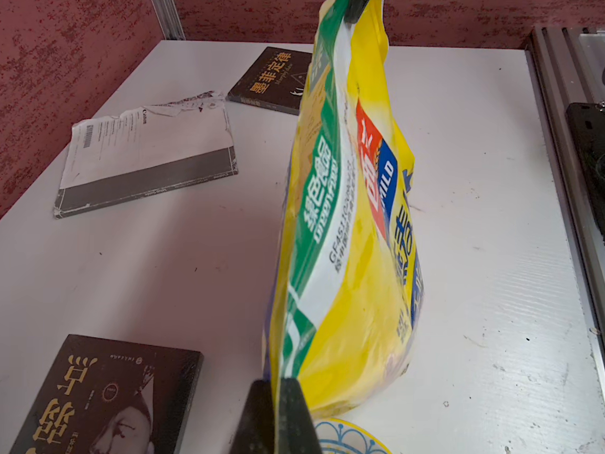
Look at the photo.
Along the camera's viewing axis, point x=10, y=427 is 32.6 centimeters out.
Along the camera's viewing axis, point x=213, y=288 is 39.2 centimeters out.
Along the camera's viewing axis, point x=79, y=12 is 54.7 centimeters out.
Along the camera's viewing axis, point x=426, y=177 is 46.0 centimeters out.
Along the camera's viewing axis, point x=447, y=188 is 44.7 centimeters out.
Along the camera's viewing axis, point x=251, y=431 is 7.7 centimeters out.
